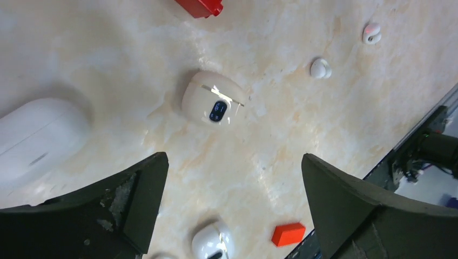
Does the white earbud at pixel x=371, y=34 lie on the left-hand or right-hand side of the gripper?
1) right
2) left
1
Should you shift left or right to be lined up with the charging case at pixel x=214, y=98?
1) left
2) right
1
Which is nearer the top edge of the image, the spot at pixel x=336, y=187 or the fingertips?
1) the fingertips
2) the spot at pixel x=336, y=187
1
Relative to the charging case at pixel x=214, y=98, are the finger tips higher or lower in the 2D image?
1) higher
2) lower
2
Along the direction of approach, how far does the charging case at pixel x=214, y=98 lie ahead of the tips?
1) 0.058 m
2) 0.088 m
1
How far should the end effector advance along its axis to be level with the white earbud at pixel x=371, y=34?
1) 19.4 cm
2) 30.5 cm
1
